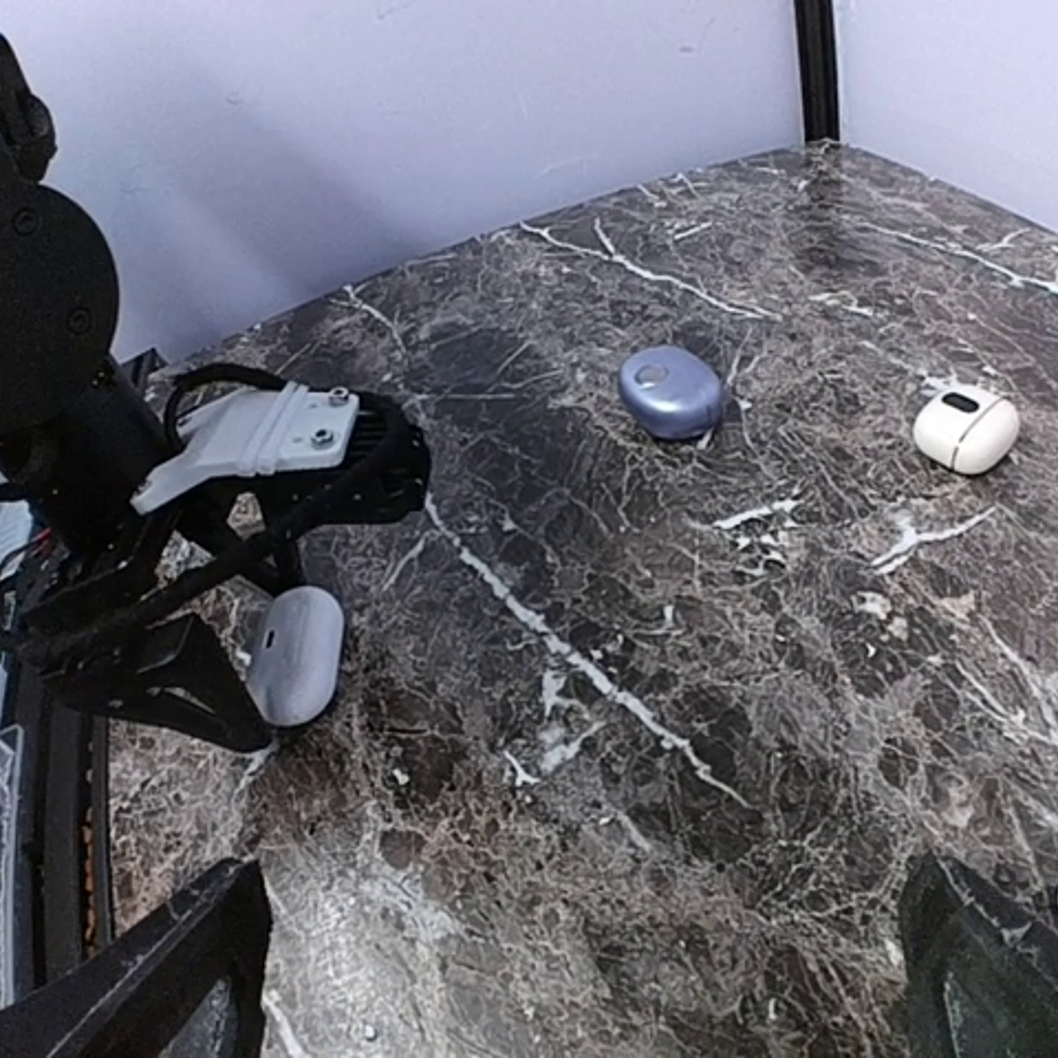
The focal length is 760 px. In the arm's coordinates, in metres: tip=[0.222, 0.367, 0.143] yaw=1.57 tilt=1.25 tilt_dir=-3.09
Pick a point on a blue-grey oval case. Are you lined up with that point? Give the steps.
Blue-grey oval case: at (675, 395)
Where the gripper would land, going straight down: (656, 1039)
Offset right in the picture ≈ 0.028 m
Offset up in the picture ≈ 0.276 m
Picture right, in the arm's axes = (cos(yaw), sin(yaw)) = (cos(1.57), sin(1.57)) = (0.001, 1.000)
Picture up, in the arm's axes = (-sin(yaw), cos(yaw)) = (-1.000, 0.001)
Move = offset right · picture right + offset up · picture up = 0.028 · (0.001, 1.000) + 0.276 · (-1.000, 0.001) = (-0.276, 0.028) m
Goal = tip + move = (0.222, 0.367) + (-0.276, 0.028) = (-0.054, 0.395) m
Distance to move = √((-0.276)² + 0.028²) = 0.277 m
Lined up (within 0.02 m)? 0.277 ≥ 0.02, so no
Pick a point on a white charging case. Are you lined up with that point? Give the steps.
White charging case: at (968, 424)
Where the gripper would land, going straight down: (656, 1039)
Offset right in the picture ≈ 0.161 m
Offset up in the picture ≈ 0.228 m
Picture right, in the arm's axes = (cos(yaw), sin(yaw)) = (cos(1.57), sin(1.57)) = (0.001, 1.000)
Picture up, in the arm's axes = (-sin(yaw), cos(yaw)) = (-1.000, 0.001)
Move = offset right · picture right + offset up · picture up = 0.161 · (0.001, 1.000) + 0.228 · (-1.000, 0.001) = (-0.228, 0.161) m
Goal = tip + move = (0.222, 0.367) + (-0.228, 0.161) = (-0.006, 0.528) m
Distance to move = √((-0.228)² + 0.161²) = 0.279 m
Lined up (within 0.02 m)? 0.279 ≥ 0.02, so no
